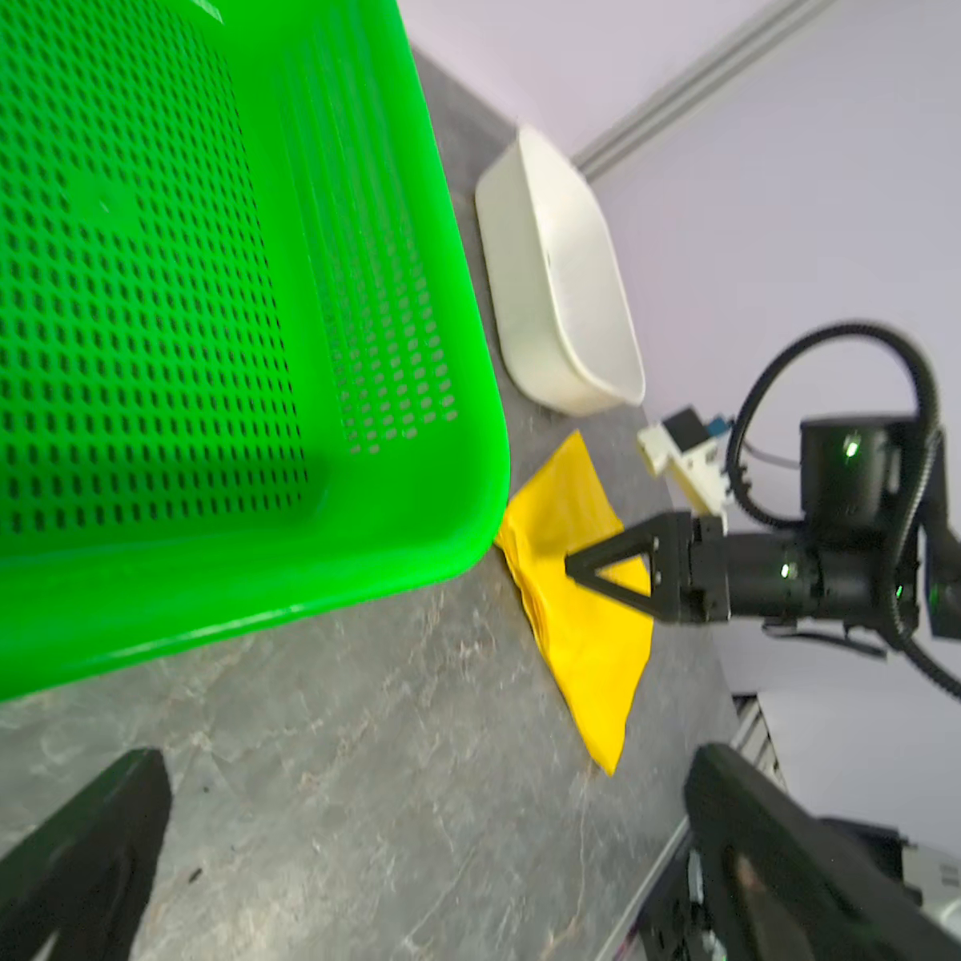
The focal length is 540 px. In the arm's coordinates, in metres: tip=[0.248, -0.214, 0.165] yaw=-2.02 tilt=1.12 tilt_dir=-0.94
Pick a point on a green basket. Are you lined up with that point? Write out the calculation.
Green basket: at (67, 392)
Spot straight below the gripper: (109, 770)
Gap right in the image ~ -0.045 m
Gap up in the image ~ 0.126 m
Image right, in the arm's axes = (cos(yaw), sin(yaw)) = (cos(-2.02), sin(-2.02)) = (-0.434, -0.901)
Image up, in the arm's axes = (-sin(yaw), cos(yaw)) = (0.901, -0.434)
Move = gap right * image right + gap up * image up = -0.045 * (-0.434, -0.901) + 0.126 * (0.901, -0.434) = (0.133, -0.014) m
Goal = tip + move = (0.248, -0.214) + (0.133, -0.014) = (0.381, -0.228) m
Length of the move = sqrt(0.133**2 + (-0.014)**2) = 0.134 m
Lined up (within 0.02 m)? 0.134 >= 0.02, so no
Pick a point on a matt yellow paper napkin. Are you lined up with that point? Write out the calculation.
Matt yellow paper napkin: at (591, 632)
Spot straight below the gripper: (109, 770)
Gap right in the image ~ 0.346 m
Gap up in the image ~ 0.086 m
Image right, in the arm's axes = (cos(yaw), sin(yaw)) = (cos(-2.02), sin(-2.02)) = (-0.434, -0.901)
Image up, in the arm's axes = (-sin(yaw), cos(yaw)) = (0.901, -0.434)
Move = gap right * image right + gap up * image up = 0.346 * (-0.434, -0.901) + 0.086 * (0.901, -0.434) = (-0.073, -0.349) m
Goal = tip + move = (0.248, -0.214) + (-0.073, -0.349) = (0.175, -0.563) m
Length of the move = sqrt((-0.073)**2 + (-0.349)**2) = 0.357 m
Lined up (within 0.02 m)? 0.357 >= 0.02, so no
